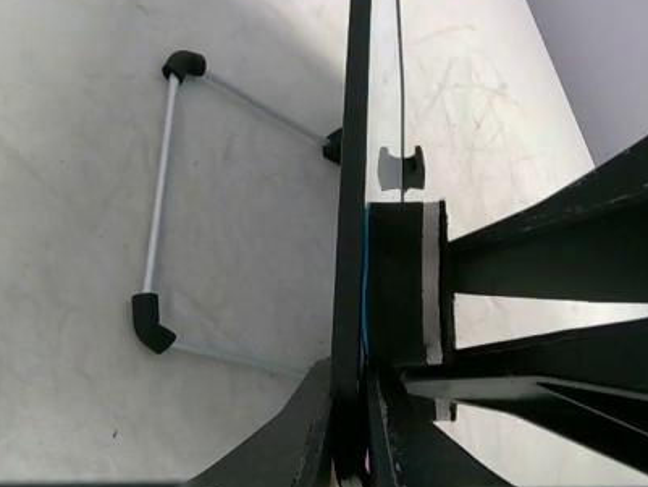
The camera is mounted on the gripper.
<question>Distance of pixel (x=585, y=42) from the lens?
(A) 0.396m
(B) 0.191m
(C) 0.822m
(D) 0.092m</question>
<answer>(C)</answer>
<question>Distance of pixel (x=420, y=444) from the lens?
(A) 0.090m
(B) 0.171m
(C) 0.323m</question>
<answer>(A)</answer>
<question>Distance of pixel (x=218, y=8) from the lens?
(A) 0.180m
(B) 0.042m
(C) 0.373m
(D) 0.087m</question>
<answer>(C)</answer>
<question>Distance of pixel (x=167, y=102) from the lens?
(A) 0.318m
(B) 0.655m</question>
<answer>(A)</answer>
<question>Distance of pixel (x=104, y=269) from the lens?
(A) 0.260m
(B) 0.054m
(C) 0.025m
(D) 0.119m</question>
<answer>(A)</answer>
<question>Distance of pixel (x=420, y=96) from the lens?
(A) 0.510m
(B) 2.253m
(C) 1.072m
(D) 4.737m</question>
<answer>(A)</answer>
